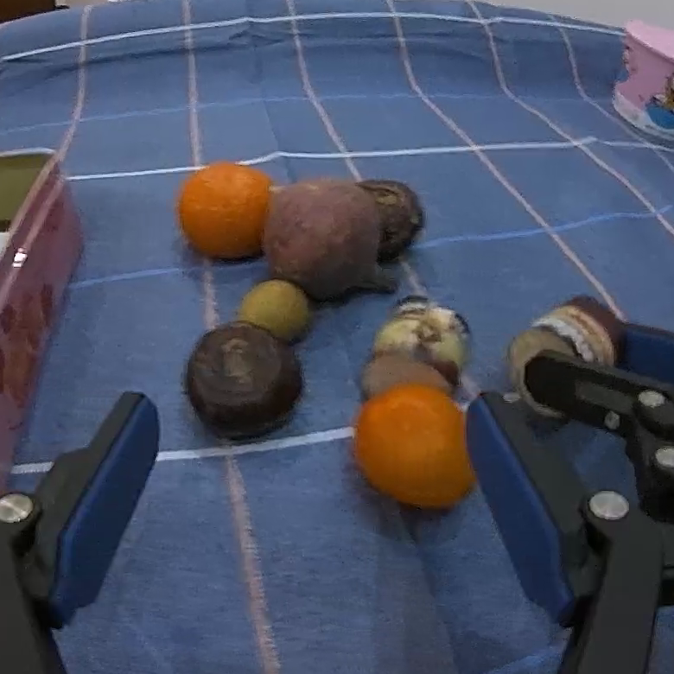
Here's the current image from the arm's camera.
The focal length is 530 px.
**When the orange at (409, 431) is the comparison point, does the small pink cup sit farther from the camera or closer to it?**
farther

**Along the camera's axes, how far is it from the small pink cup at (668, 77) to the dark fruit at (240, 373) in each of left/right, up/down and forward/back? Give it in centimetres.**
left 33.0, down 19.5 and back 19.4

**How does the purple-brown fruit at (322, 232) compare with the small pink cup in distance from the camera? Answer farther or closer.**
closer

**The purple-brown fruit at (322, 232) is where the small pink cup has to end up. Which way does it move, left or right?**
left

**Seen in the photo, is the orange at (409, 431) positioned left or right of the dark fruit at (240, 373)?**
right

